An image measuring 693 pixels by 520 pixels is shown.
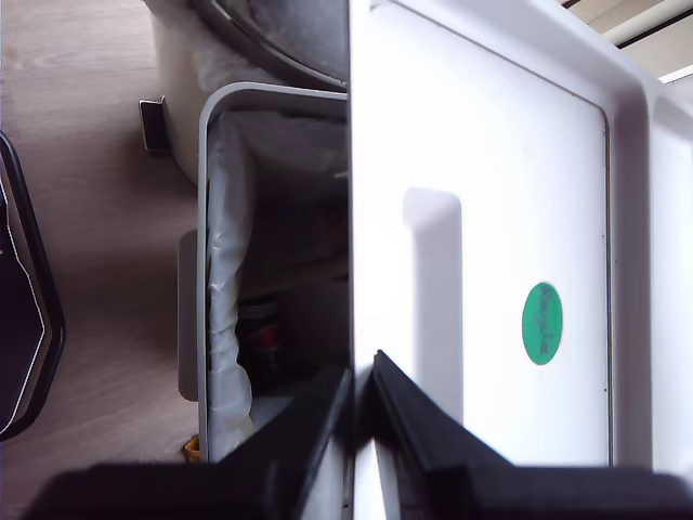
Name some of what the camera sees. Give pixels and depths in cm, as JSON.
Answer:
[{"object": "small green round sticker", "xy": [540, 324], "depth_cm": 21.1}]

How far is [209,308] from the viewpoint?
0.845 ft

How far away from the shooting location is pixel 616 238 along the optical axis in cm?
25.5

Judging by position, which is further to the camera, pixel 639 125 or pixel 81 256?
pixel 81 256

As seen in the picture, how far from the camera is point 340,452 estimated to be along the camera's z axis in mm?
106

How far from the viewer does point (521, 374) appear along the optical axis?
0.202 m

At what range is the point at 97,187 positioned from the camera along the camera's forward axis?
2.753 feet

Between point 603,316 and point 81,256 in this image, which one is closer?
point 603,316

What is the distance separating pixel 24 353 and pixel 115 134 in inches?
15.03

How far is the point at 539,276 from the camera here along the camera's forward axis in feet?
0.689

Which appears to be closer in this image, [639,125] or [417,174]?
[417,174]

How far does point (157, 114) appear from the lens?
2.774 feet

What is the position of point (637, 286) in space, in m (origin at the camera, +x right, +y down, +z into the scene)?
(0.145, 0.014, 0.254)

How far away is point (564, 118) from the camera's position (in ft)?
0.723

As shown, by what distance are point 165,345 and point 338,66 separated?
0.714 meters

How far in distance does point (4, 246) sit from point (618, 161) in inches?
31.29

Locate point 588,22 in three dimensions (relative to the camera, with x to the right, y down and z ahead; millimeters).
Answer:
(237, -240, 498)

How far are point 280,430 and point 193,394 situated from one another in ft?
0.708
